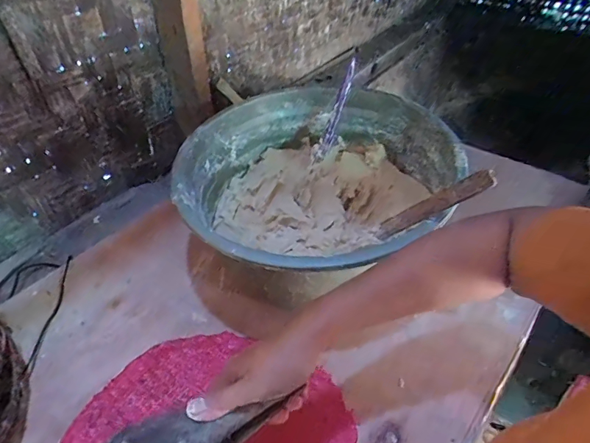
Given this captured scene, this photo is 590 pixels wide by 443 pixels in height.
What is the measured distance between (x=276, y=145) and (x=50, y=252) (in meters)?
0.51

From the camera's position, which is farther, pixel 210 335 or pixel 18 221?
pixel 18 221

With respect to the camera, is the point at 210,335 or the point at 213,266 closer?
the point at 210,335

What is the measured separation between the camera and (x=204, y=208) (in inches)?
26.73

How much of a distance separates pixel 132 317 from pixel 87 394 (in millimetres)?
117

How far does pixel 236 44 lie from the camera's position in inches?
42.49

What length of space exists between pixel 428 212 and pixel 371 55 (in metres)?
1.20

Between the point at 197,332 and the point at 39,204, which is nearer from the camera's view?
the point at 197,332

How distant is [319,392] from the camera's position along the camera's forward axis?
1.730 ft

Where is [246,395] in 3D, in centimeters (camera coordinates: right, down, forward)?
(-4.0, 14.5, 35.2)

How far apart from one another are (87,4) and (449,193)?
71.9cm

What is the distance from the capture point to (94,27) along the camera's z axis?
0.80 metres

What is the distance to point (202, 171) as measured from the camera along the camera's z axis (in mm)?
699

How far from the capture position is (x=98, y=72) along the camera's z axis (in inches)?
33.00

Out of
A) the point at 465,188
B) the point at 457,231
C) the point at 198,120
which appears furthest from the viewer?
the point at 198,120

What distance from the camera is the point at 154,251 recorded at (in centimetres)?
71.1

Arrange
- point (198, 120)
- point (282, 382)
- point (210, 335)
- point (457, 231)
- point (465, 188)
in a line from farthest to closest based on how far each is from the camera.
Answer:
point (198, 120)
point (210, 335)
point (465, 188)
point (457, 231)
point (282, 382)

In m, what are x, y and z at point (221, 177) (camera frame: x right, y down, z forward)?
(-0.131, -0.078, 0.756)

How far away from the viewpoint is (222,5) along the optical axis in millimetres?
1003

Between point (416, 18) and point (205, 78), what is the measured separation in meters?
1.07

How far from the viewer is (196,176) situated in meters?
0.68

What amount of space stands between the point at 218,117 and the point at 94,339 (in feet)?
1.30

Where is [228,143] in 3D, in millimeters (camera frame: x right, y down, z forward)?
(-117, -137, 745)
